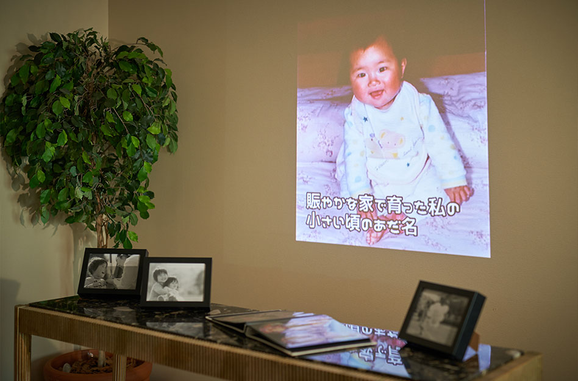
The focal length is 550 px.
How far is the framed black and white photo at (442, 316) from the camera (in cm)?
154.0
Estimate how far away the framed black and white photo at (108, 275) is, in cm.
223.0
